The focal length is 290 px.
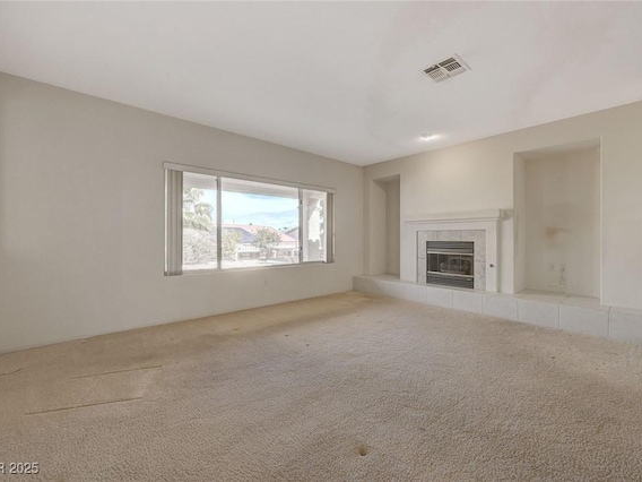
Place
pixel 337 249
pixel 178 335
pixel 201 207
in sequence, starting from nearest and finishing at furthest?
pixel 178 335
pixel 201 207
pixel 337 249

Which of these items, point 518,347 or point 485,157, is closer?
point 518,347

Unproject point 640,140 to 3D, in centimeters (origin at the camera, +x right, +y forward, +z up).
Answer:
(375, 313, 117)

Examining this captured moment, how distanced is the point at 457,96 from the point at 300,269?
3682mm

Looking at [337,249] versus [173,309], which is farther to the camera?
[337,249]

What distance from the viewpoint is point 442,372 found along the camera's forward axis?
2.40 m

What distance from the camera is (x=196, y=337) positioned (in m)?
3.40

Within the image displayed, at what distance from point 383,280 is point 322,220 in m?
1.75

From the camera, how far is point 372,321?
12.9 feet

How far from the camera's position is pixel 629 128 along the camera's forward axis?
10.5 ft

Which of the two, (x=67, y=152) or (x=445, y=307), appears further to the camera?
(x=445, y=307)

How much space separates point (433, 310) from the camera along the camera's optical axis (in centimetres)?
446

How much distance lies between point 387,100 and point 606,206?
3.04m

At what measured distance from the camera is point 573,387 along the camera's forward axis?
82.3 inches

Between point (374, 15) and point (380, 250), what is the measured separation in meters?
5.05

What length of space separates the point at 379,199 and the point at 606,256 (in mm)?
4056

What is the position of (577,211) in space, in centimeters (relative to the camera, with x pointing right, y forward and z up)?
(389, 410, 45)

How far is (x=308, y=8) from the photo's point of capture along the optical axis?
197 centimetres

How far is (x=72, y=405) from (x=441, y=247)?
5.05 metres

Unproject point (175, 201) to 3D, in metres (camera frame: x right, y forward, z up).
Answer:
(-1.94, 3.98, 0.53)

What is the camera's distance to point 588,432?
159 cm

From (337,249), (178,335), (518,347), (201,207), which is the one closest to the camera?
(518,347)

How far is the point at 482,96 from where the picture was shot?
3098mm
